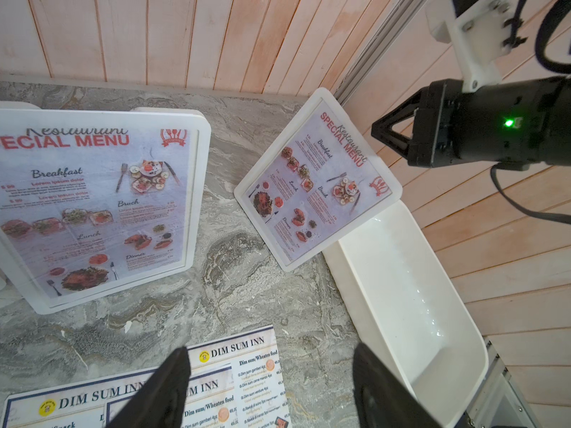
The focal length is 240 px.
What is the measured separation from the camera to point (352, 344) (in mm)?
416

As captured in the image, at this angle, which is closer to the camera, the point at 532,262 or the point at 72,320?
the point at 72,320

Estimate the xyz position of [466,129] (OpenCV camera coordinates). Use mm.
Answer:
(148, -64, 208)

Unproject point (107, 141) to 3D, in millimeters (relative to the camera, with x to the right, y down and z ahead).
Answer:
(-126, -48, 162)

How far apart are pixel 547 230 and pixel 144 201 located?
70.7 cm

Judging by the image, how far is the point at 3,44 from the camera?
0.312 metres

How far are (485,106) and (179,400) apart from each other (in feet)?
0.864

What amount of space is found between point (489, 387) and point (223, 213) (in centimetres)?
65.7

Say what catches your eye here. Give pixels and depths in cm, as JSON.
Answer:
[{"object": "flat DIM SUM INN menus", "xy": [249, 355], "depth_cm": 32.6}]

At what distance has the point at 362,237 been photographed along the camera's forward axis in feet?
1.759

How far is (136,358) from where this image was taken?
265mm

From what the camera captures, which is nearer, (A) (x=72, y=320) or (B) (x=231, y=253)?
(A) (x=72, y=320)

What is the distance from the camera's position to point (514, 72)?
0.498m

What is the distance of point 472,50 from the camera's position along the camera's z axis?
0.697 ft

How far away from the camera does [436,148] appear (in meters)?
0.220

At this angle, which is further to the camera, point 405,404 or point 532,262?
point 532,262

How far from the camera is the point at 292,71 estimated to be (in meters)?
0.608

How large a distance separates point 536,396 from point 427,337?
31.2 centimetres
